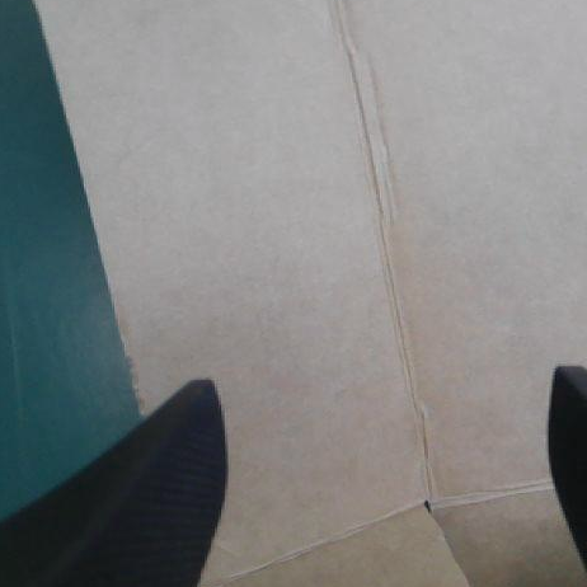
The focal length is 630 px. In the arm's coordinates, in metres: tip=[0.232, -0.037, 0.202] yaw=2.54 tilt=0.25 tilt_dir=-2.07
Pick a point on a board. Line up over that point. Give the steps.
Board: at (384, 222)
Spot straight below the gripper: (391, 295)
Error right in the image ≈ -0.003 m
Error up in the image ≈ 0.029 m
Image right, in the arm's axes = (cos(yaw), sin(yaw)) = (cos(2.54), sin(2.54)) = (-0.824, 0.566)
Image up, in the arm's axes = (-sin(yaw), cos(yaw)) = (-0.566, -0.824)
Move = error right × image right + error up × image up = -0.003 × (-0.824, 0.566) + 0.029 × (-0.566, -0.824) = (-0.014, -0.026) m
Goal = tip + move = (0.232, -0.037) + (-0.014, -0.026) = (0.218, -0.063) m
Length of the move = √((-0.014)² + (-0.026)²) = 0.030 m
Already lined up (within 0.02 m)? 0.030 ≥ 0.02, so no
